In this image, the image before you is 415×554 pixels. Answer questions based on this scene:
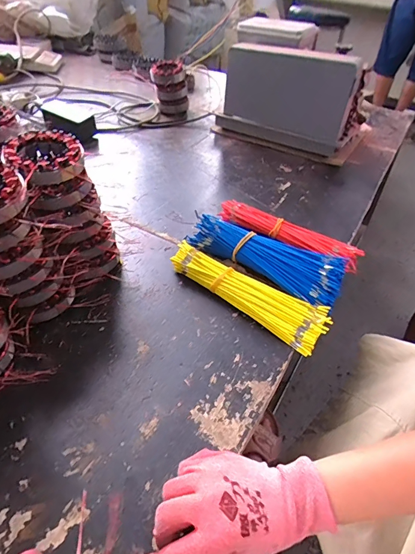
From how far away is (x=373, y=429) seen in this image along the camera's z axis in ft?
1.427

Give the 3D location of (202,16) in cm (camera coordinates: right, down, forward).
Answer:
(-2.8, -160.6, 225.6)

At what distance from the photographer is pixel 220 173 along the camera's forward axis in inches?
31.53

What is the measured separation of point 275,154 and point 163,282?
0.486 metres

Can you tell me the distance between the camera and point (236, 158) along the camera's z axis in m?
0.848

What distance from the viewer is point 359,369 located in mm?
567

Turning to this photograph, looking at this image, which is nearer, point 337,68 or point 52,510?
point 52,510

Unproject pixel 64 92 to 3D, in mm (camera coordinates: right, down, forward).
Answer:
(-432, -555, 1100)

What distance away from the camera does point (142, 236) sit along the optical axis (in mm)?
615

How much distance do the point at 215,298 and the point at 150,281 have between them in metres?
0.102

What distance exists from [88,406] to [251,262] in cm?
29.4

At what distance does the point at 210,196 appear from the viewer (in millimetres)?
724

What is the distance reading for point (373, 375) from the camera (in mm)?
528

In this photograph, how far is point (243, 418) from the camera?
39.5cm

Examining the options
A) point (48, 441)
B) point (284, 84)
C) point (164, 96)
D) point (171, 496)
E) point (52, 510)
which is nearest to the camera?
point (171, 496)

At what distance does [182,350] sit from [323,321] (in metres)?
0.184

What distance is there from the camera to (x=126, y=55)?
1336 mm

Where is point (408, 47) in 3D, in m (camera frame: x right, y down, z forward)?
(1.147, -1.312, 2.089)

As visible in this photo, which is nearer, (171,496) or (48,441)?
(171,496)

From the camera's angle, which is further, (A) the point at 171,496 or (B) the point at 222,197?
(B) the point at 222,197

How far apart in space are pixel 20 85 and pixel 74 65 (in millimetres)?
288

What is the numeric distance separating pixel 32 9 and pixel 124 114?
72.8 centimetres

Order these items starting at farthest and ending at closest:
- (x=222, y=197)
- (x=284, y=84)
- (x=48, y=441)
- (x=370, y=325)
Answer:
(x=370, y=325)
(x=284, y=84)
(x=222, y=197)
(x=48, y=441)
